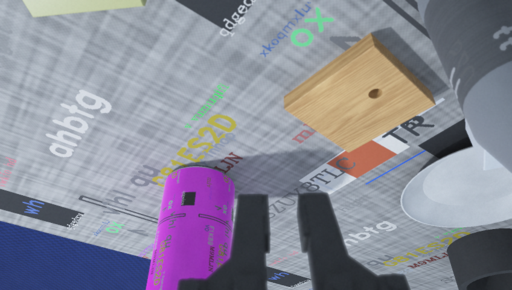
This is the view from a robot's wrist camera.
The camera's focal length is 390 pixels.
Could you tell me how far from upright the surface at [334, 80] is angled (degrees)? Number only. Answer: 90
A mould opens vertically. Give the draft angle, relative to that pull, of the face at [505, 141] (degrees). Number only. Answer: 19
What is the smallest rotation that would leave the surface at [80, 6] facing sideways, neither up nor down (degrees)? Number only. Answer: 90
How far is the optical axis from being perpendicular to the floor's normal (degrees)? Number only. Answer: 39
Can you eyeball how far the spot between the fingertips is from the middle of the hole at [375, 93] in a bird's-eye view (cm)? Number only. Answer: 10
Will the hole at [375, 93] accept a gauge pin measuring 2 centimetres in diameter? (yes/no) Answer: no
